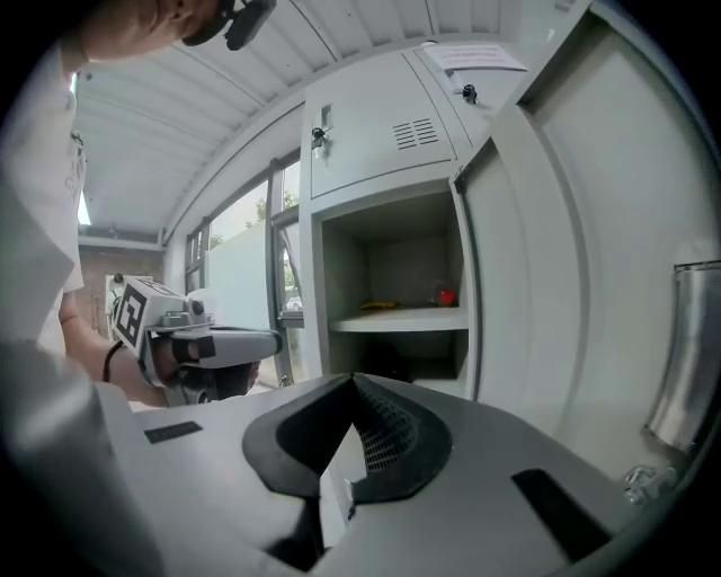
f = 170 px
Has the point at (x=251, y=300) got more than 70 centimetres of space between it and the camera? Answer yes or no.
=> yes
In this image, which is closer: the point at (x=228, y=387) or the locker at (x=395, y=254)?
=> The nearer one is the point at (x=228, y=387).
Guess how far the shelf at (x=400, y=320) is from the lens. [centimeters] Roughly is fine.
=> 29 centimetres, roughly.
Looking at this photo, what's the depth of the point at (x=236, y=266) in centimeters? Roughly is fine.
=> That's 167 centimetres.
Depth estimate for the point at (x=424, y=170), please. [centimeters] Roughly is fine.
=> I'd estimate 23 centimetres.
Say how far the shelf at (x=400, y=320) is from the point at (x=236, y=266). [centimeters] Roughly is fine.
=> My estimate is 202 centimetres.
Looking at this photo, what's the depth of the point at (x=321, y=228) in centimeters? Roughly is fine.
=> About 33 centimetres from the camera.
